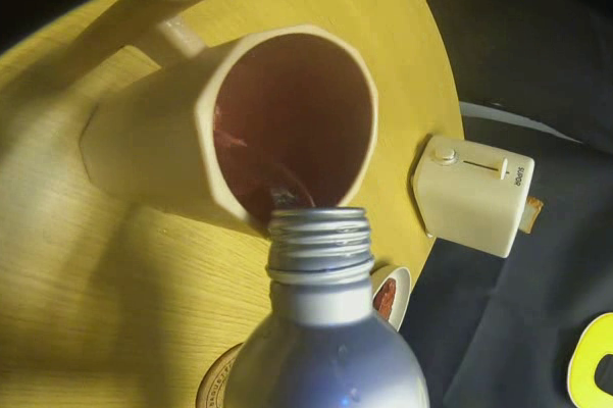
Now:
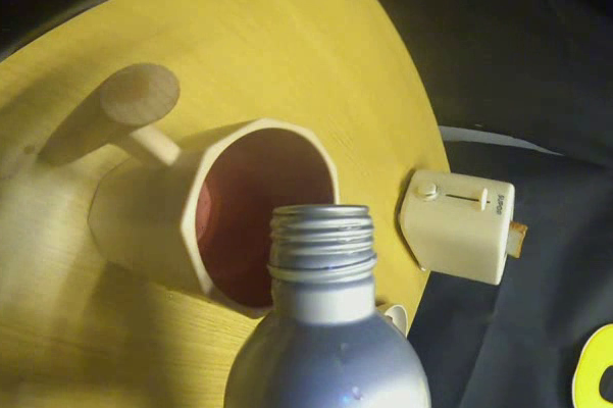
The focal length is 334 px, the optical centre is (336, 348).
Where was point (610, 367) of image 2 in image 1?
[607, 356]
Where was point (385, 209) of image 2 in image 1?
[398, 169]
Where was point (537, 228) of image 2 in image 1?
[549, 209]
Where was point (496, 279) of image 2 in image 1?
[504, 252]
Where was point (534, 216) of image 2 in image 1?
[547, 197]
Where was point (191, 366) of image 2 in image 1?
[183, 313]
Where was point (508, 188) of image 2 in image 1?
[528, 161]
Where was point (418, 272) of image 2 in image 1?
[424, 238]
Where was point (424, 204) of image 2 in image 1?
[440, 168]
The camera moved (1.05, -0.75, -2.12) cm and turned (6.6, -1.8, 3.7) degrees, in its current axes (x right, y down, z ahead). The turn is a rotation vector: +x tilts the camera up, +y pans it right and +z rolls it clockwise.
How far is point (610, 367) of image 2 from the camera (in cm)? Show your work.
Match in image 1: (607, 356)
Lens distortion: too large to triangulate
Depth by eye ≈ 59.0 cm
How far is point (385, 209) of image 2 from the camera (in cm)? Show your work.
Match in image 1: (398, 169)
Lens distortion: too large to triangulate
Depth by eye ≈ 42.4 cm
